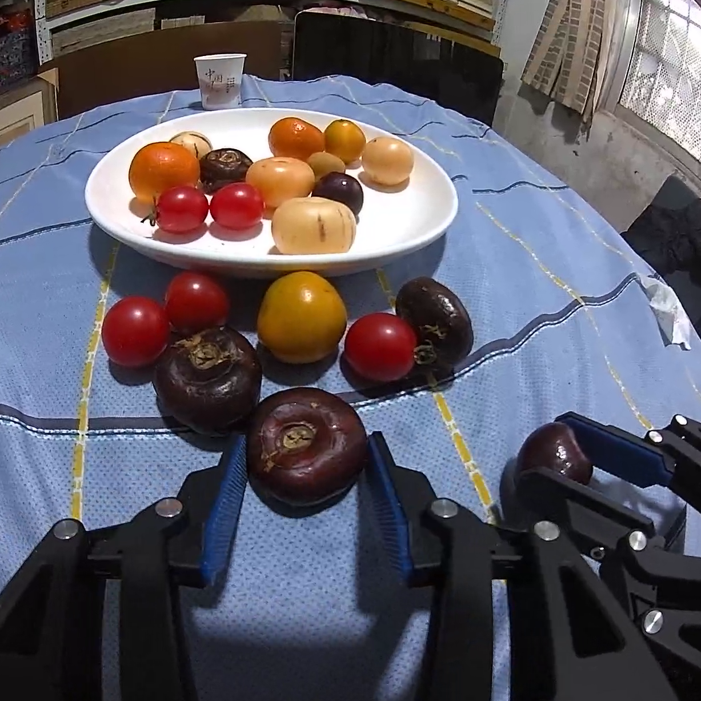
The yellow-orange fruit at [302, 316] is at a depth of 5 inches.
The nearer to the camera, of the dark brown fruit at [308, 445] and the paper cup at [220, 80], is the dark brown fruit.
